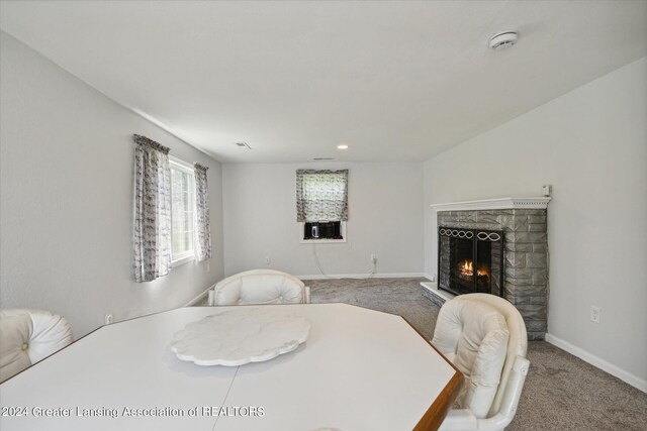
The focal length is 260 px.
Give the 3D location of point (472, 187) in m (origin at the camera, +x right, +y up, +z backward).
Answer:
(2.11, 0.40, -3.64)

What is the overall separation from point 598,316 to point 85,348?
11.0ft

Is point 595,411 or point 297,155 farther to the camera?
point 297,155

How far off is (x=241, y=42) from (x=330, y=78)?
2.23 feet

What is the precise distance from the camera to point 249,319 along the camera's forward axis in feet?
4.20

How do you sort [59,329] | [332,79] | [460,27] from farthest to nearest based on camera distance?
[332,79]
[460,27]
[59,329]

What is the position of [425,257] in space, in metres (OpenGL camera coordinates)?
(2.01, -0.84, -5.10)

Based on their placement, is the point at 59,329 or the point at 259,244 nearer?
the point at 59,329

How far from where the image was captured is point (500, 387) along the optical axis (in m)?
0.96

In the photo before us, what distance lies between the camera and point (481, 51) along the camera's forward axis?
5.46ft

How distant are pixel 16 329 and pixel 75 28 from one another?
1.55 m

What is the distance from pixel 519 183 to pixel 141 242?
4.00 m

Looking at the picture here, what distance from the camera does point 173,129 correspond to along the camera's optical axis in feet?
10.1

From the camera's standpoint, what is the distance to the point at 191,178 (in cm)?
394

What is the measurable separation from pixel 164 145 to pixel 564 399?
4290 mm

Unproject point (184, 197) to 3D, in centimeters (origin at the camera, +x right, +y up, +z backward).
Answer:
(-206, 27, -382)

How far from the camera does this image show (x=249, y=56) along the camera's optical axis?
167 cm

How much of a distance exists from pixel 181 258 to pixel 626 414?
423 cm

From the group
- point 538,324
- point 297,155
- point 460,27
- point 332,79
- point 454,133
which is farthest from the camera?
point 297,155

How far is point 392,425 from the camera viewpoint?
630mm

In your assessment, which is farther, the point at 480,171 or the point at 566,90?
the point at 480,171

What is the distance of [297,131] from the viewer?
10.4ft

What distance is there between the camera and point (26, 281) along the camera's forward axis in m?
1.58
